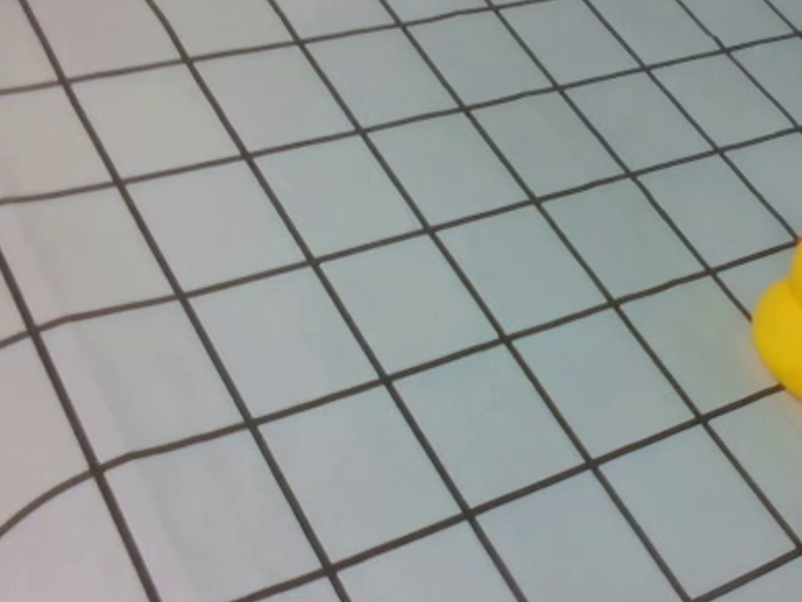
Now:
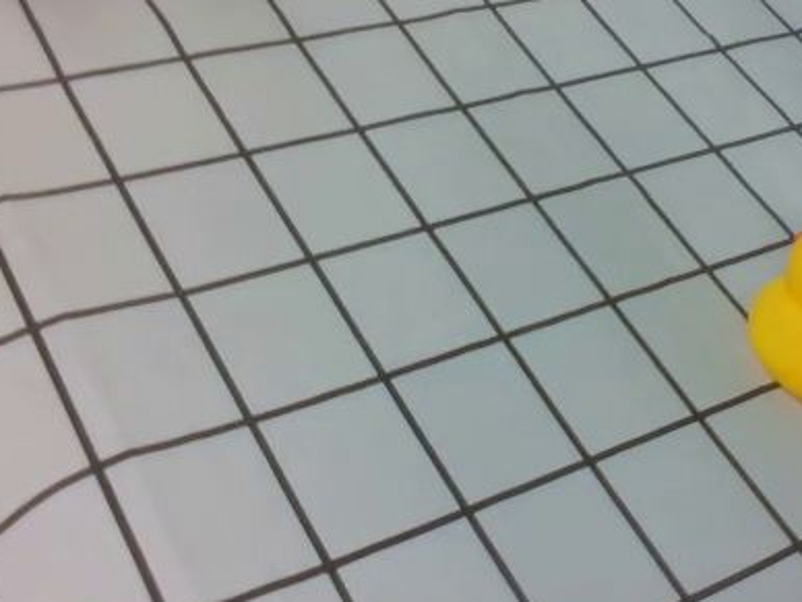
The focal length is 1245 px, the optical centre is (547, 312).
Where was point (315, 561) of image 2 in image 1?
[315, 565]
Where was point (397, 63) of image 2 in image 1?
[400, 65]
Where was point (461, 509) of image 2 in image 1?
[463, 513]
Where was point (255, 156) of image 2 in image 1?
[257, 158]
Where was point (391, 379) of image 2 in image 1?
[393, 382]
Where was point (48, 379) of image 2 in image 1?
[48, 382]
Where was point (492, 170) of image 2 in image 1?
[495, 172]
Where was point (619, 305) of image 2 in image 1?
[621, 307]
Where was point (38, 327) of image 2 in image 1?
[38, 331]
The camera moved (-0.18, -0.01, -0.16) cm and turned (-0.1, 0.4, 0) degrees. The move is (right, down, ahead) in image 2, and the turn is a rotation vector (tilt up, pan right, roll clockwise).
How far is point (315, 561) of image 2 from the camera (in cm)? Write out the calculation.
In image 1: (315, 565)
Lens distortion: small
Corrected for the turn = (315, 565) rotated by (0.1, -0.4, 0) degrees = (306, 563)
Disparity in x = 306 − 315 = -9 px, too small to triangulate
Depth by eye ≈ 31.7 cm
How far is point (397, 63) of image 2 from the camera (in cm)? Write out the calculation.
In image 1: (400, 65)
Lens distortion: small
Corrected for the turn = (400, 65) rotated by (0.1, -0.4, 0) degrees = (391, 63)
Disparity in x = 391 − 397 = -6 px, too small to triangulate
Depth by eye ≈ 45.3 cm
